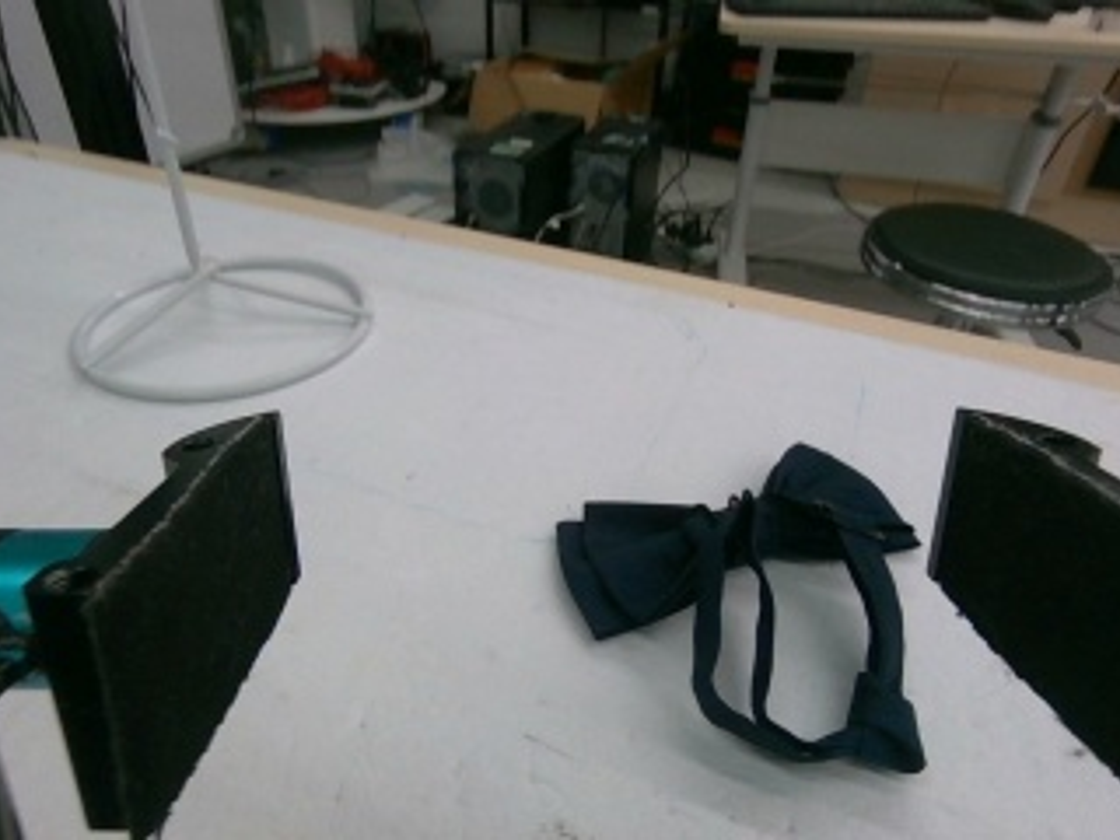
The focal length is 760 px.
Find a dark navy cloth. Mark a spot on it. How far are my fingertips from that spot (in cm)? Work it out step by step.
Where the fingertips would meet: pixel (590, 477), depth: about 11.2 cm
Dark navy cloth: pixel (649, 554), depth: about 23.2 cm
Forward = object depth - fingertip depth = 23.2 - 11.2 = 12.0 cm
Right of the fingertips: about 2.8 cm
Down from the fingertips: about 3.2 cm
Total distance = sqrt(forward^2 + right^2 + down^2) = sqrt(12.0^2 + 2.8^2 + 3.2^2) = 12.7 cm
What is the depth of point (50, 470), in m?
0.279
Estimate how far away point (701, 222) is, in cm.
213.0
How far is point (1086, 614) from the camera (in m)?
0.076
